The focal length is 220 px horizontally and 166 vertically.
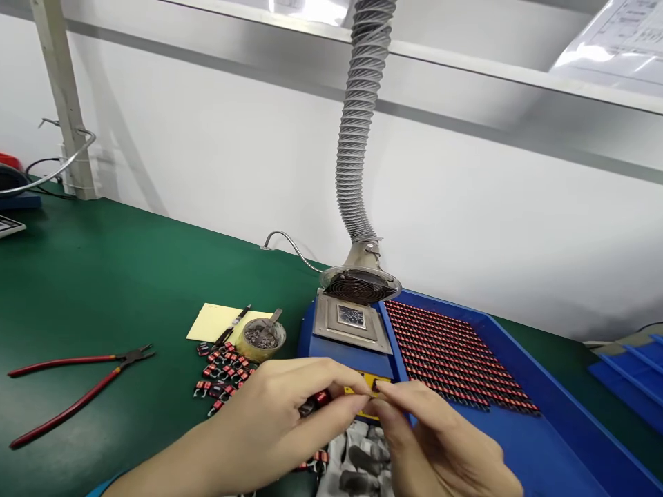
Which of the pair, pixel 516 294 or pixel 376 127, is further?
pixel 516 294

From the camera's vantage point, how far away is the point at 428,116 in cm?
57.2

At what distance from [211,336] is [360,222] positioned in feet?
1.64

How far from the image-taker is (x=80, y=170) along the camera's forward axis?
0.62 metres

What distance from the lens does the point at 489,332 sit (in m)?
0.72

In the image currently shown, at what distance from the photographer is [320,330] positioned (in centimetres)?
38.7

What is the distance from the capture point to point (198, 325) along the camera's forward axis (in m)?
0.39

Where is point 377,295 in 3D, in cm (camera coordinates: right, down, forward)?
(9.6, 13.6, 50.0)

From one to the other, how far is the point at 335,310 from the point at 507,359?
506 mm

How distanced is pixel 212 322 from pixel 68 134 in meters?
0.90

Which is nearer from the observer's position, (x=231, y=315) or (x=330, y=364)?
(x=330, y=364)

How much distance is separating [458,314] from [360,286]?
0.46m

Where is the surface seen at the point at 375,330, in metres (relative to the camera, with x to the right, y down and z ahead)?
(0.080, 0.209, 0.434)

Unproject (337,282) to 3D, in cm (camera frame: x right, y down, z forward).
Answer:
(1.0, 9.7, 48.2)

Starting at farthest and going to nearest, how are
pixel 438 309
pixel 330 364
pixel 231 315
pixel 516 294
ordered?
pixel 516 294, pixel 438 309, pixel 231 315, pixel 330 364

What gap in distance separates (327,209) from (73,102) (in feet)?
2.89

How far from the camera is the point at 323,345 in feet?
1.18

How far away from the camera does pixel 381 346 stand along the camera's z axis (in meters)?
0.41

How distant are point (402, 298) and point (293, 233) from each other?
1.558ft

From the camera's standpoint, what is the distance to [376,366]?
14.50 inches

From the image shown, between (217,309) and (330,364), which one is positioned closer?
(330,364)

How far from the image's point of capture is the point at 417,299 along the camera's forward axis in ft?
2.44

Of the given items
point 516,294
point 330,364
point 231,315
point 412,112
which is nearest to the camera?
point 330,364
